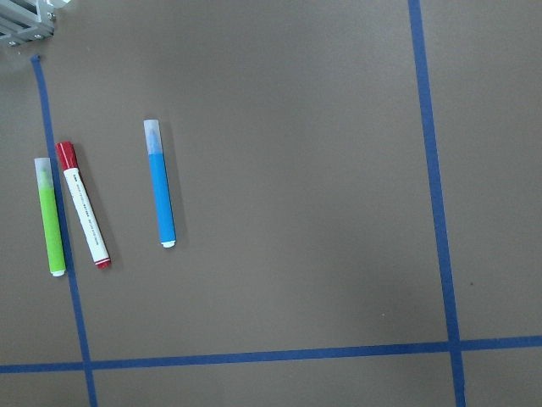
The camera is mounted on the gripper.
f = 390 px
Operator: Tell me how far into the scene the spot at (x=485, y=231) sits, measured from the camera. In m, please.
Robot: 0.354 m
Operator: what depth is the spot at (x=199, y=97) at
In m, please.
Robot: 0.403 m
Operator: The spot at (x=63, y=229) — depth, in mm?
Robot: 446 mm
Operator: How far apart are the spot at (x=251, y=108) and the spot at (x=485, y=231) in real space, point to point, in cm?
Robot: 24.8 cm
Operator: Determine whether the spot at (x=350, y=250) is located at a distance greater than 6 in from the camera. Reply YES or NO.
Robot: YES
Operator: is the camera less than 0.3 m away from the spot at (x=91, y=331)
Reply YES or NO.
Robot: NO
